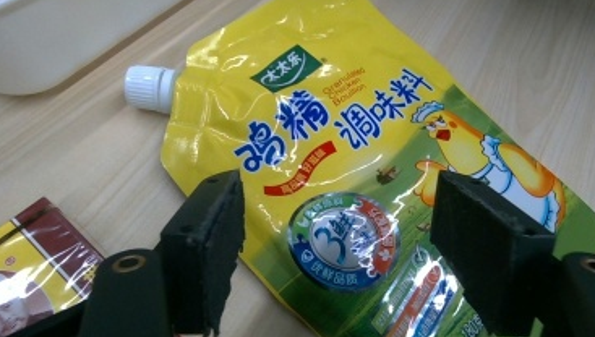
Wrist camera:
From the lens, the surface at (146, 217) is about 14.8 cm away.
The range from the camera to the surface at (443, 52) is 22.0 cm.
Of the two, the surface at (479, 268) and the surface at (435, 298), the farther is the surface at (435, 298).
The range from the camera to the surface at (34, 264) is 11.2 cm.
